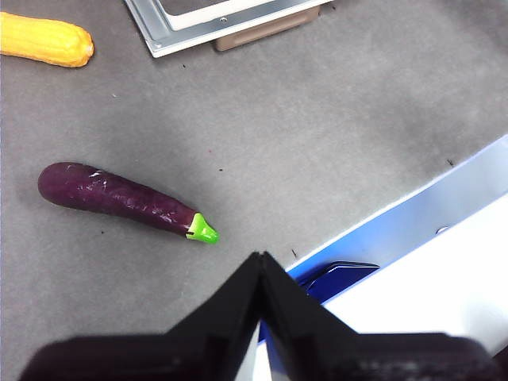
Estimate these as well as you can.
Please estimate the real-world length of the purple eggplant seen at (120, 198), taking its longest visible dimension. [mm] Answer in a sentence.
In the real world, the longest dimension of the purple eggplant seen at (120, 198) is about 153 mm.
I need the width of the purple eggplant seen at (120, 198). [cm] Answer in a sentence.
Measured across, the purple eggplant seen at (120, 198) comes to 3.4 cm.
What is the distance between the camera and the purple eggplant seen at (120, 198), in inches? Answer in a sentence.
The purple eggplant seen at (120, 198) is at a depth of 12.5 in.
